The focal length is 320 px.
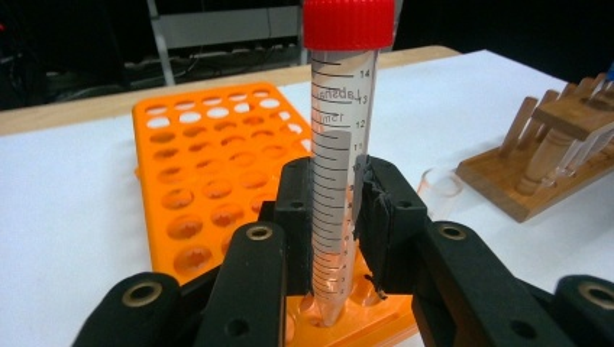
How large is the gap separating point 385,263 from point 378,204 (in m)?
0.014

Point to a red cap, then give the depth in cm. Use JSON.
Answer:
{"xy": [348, 26], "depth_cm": 5.9}

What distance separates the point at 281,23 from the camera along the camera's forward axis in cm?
172.0

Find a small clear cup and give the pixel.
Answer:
[439, 181]

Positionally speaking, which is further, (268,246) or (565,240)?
(565,240)

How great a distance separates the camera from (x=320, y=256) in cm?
9.3

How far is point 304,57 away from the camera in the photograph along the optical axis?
1802mm

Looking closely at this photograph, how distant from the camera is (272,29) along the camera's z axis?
1.723m

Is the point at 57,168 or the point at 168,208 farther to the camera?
the point at 57,168

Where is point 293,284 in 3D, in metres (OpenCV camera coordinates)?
(-0.004, 0.029, 0.081)

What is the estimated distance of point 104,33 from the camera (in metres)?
1.324

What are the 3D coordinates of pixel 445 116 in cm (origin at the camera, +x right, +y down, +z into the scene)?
(16.3, -6.8, 37.1)

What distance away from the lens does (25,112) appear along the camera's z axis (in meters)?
0.363

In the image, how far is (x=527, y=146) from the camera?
0.295m

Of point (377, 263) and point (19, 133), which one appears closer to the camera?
point (377, 263)

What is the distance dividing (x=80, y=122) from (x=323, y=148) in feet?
1.245

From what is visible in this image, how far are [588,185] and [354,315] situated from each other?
28.6cm

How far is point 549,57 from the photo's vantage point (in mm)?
963

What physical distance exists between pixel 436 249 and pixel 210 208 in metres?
0.137
